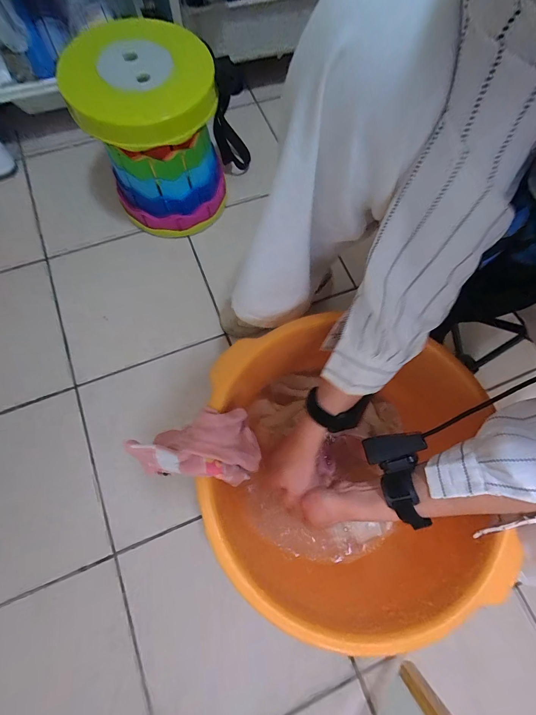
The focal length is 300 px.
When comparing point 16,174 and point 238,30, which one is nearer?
point 238,30

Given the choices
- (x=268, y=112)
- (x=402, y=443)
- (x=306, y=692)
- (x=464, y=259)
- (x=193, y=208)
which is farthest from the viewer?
(x=268, y=112)

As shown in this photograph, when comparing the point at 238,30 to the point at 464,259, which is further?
the point at 238,30

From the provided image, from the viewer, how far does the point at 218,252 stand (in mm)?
715

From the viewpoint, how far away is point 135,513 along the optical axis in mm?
521

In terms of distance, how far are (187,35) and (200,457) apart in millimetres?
714

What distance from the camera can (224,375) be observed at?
1.148 feet

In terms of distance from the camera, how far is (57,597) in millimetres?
489

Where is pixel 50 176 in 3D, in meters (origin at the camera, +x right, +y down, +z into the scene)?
(-0.574, -0.479, 0.802)

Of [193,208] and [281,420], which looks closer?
[281,420]

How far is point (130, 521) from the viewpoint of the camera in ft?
1.699

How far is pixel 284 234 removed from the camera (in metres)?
0.294

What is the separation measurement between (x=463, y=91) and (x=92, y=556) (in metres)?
0.765

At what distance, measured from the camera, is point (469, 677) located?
0.548 meters

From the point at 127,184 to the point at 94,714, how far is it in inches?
35.11

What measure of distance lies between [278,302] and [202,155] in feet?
1.392

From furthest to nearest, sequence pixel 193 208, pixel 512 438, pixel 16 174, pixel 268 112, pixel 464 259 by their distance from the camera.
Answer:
1. pixel 268 112
2. pixel 16 174
3. pixel 193 208
4. pixel 512 438
5. pixel 464 259

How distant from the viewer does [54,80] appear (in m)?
0.660

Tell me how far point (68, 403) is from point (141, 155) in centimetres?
47.0

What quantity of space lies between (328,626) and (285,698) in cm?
30.0

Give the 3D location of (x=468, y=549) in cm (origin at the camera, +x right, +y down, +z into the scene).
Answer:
(23.0, 22.0, 34.8)

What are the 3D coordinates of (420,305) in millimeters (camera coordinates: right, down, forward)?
(145, -49, 288)

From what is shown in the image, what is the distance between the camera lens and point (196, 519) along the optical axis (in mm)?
526
